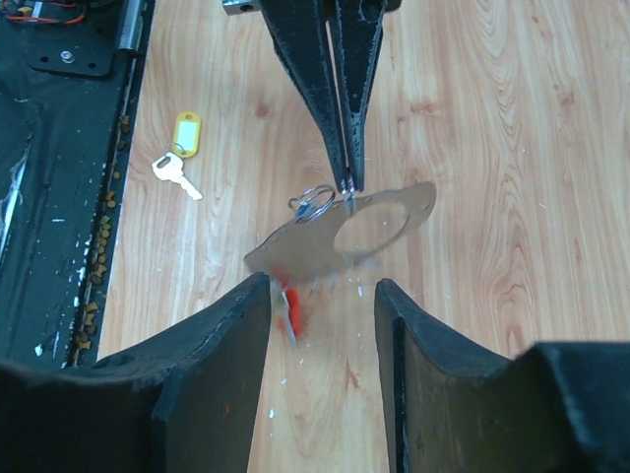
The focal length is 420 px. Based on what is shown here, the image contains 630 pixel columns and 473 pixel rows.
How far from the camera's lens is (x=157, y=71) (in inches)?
16.31

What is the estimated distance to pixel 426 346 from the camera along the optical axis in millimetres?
80

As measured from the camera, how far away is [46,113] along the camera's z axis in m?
0.38

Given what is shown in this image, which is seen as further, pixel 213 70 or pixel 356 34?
pixel 213 70

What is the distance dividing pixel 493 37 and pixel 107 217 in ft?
1.51

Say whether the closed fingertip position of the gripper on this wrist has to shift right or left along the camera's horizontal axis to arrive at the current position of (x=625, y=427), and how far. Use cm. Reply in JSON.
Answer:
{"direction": "right", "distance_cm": 2.0}

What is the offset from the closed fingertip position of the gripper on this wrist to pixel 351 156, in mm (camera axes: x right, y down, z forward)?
(13, -50, 23)

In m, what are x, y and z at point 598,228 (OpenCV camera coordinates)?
(0.301, -0.009, 0.429)

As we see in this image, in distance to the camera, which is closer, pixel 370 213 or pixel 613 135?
pixel 370 213

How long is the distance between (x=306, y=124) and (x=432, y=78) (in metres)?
0.15

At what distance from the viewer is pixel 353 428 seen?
34.6 centimetres

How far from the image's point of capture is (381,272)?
15.19 inches

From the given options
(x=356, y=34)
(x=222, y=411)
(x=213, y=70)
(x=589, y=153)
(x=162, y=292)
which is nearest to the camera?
(x=222, y=411)

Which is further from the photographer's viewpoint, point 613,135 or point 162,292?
point 613,135

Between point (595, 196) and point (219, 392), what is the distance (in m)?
0.48

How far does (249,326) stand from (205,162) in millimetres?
308

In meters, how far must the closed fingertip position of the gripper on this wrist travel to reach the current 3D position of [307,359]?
0.22

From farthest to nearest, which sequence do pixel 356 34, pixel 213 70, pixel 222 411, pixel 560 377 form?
pixel 213 70 > pixel 356 34 > pixel 222 411 > pixel 560 377

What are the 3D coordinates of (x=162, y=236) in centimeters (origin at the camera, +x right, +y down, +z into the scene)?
(-13.0, 0.0, 37.1)

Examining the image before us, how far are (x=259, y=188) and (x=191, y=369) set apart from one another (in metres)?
0.33

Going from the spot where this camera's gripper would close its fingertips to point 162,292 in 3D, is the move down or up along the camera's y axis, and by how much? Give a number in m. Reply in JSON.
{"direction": "down", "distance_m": 0.029}

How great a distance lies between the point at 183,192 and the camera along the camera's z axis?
384mm

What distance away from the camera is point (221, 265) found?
0.37 m

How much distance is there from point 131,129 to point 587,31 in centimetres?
54.7

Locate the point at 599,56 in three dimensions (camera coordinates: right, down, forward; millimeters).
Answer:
(353, -223, 498)

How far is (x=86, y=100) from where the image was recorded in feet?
1.29

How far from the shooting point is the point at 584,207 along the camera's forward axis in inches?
17.08
